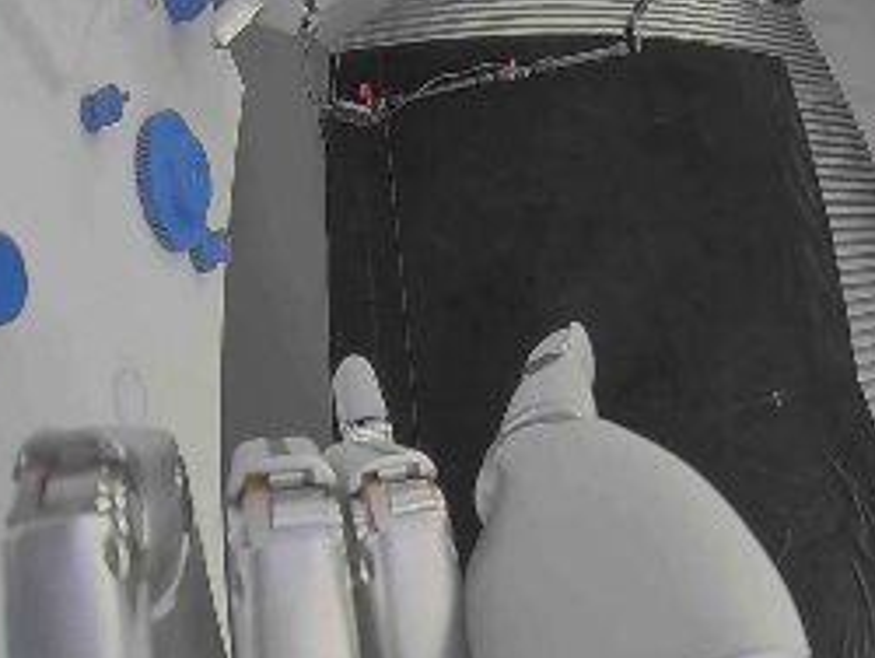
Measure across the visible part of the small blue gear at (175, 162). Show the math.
True span ~ 6.2 cm
Opposite edges: (175, 110), (175, 250)
Span in pixels = 250 - 110 = 140 px
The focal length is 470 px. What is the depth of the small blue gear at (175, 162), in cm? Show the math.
Depth = focal length * true span / span in pixels = 470 * 6.2 / 140 = 20.8 cm
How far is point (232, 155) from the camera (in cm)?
30.7
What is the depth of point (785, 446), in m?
0.995
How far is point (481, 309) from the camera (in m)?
0.962
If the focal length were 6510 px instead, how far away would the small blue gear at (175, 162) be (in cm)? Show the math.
Depth = focal length * true span / span in pixels = 6510 * 6.2 / 140 = 288.3 cm
